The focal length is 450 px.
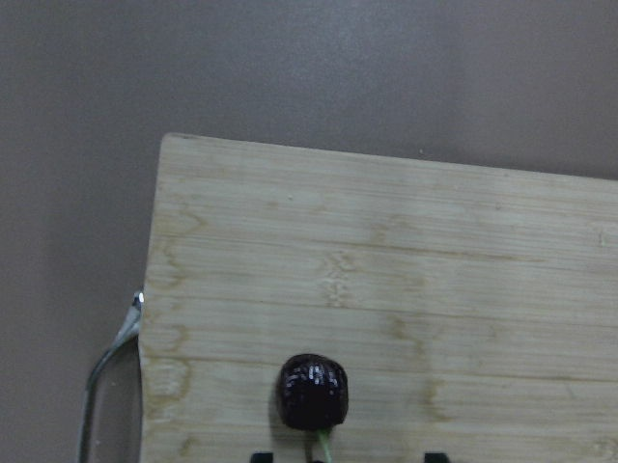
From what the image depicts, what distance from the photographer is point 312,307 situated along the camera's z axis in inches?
6.79

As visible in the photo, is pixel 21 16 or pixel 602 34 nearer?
pixel 21 16

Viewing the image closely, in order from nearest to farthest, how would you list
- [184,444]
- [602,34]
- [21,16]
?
[184,444] < [21,16] < [602,34]

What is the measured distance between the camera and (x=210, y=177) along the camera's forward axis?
17.5 cm

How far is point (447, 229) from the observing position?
184 millimetres

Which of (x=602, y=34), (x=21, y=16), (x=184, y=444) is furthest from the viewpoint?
(x=602, y=34)

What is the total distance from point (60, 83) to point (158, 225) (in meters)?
0.080

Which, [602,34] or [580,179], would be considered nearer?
[580,179]

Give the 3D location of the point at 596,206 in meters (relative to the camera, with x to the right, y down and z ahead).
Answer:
(0.124, -0.010, 0.193)

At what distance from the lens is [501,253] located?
185mm

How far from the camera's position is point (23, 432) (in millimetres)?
169

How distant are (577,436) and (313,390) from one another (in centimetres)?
11.3

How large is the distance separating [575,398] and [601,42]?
0.174m

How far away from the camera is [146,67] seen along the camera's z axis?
0.194 m

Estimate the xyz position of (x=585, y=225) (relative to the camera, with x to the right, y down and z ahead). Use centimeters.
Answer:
(11.8, -0.2, 19.1)

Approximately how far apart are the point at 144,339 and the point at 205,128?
0.090 meters

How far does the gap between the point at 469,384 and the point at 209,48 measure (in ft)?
0.589

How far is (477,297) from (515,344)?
0.024 m

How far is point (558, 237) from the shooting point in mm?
189

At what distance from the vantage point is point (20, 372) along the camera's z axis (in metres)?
0.172

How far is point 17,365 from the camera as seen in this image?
17.2cm

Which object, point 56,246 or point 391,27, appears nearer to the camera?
point 56,246

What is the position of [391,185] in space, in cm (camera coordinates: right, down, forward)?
(3.3, -1.8, 18.4)
